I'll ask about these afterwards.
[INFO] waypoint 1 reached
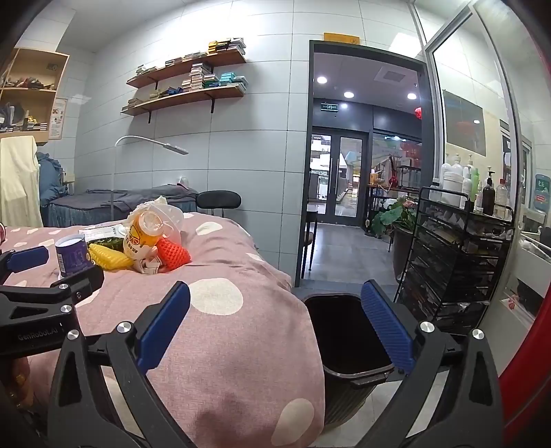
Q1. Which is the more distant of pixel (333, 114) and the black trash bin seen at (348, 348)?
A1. pixel (333, 114)

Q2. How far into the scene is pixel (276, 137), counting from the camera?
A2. 1.40m

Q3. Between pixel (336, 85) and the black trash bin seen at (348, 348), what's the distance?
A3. 4.06m

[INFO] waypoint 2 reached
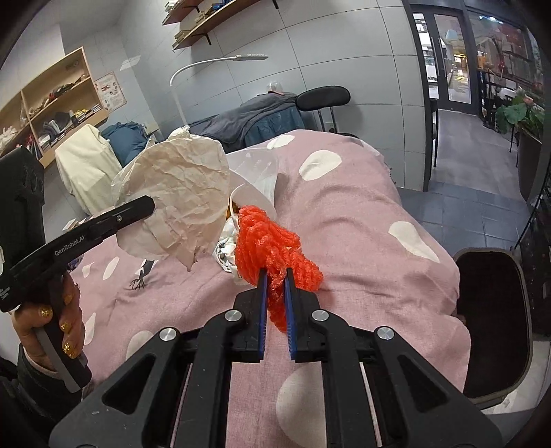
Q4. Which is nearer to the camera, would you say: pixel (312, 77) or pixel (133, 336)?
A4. pixel (133, 336)

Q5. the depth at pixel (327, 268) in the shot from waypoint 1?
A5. 2.33m

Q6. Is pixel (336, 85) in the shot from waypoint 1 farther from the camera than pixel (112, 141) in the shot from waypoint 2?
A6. yes

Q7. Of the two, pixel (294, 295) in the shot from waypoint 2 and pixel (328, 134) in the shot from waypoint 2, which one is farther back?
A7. pixel (328, 134) in the shot from waypoint 2

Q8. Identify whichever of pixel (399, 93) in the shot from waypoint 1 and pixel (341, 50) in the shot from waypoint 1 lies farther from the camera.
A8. pixel (399, 93) in the shot from waypoint 1

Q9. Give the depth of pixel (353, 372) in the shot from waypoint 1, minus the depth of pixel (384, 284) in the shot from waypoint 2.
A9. 0.35m

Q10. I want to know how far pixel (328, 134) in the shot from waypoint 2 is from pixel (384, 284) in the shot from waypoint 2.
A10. 0.35m

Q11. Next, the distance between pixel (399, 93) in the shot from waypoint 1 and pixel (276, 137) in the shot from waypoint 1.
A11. 3.19m

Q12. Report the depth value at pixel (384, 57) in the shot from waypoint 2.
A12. 0.75m

